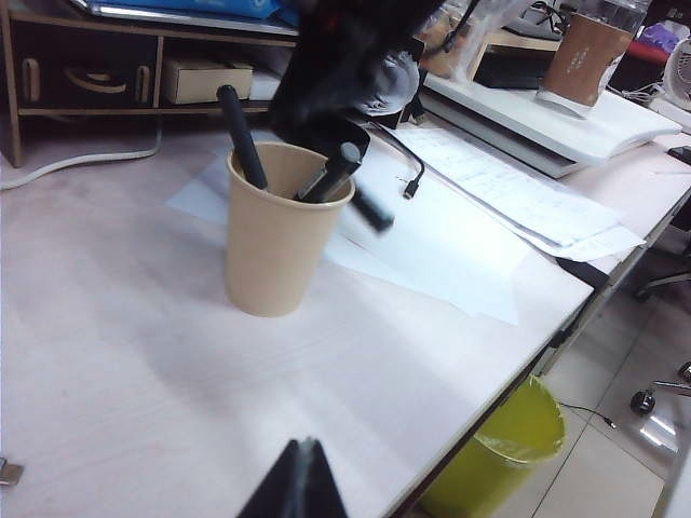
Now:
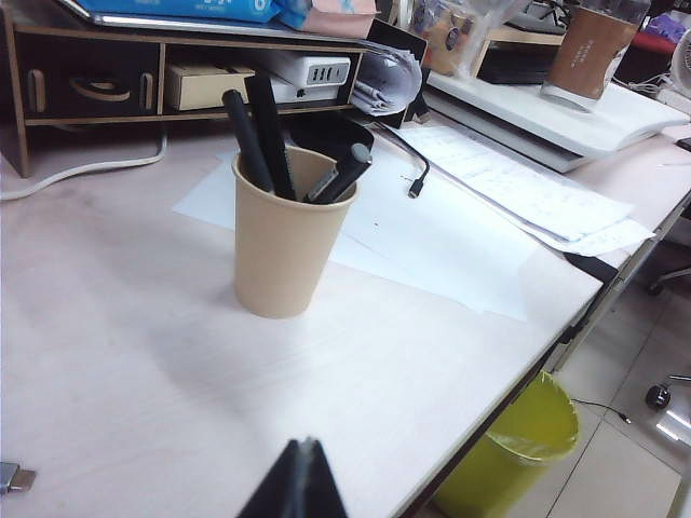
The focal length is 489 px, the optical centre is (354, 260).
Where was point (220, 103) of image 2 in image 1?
[215, 98]
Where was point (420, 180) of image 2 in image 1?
[415, 182]
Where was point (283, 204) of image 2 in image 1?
[275, 201]
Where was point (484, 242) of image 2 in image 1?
[477, 245]
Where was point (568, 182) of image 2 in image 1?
[561, 188]
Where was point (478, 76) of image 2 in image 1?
[475, 79]
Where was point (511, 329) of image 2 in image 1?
[502, 332]
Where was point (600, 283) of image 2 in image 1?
[591, 288]
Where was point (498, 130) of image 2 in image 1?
[493, 133]
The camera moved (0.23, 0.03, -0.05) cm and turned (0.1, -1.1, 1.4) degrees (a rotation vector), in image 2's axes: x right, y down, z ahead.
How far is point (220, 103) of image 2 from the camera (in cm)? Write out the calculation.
In image 1: (215, 98)
Lens distortion: small
With the camera's turn undone = (215, 98) rotated by (-0.1, 1.1, -1.4) degrees = (221, 103)
Disparity in x = 221 - 220 = 1 px, too small to triangulate
Depth ≈ 46.9 cm
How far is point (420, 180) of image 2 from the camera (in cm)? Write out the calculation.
In image 1: (415, 182)
Lens distortion: small
With the camera's turn undone = (415, 182) rotated by (-0.1, 1.1, -1.4) degrees = (423, 181)
Disparity in x = 423 - 420 = 3 px, too small to triangulate
Depth ≈ 54.6 cm
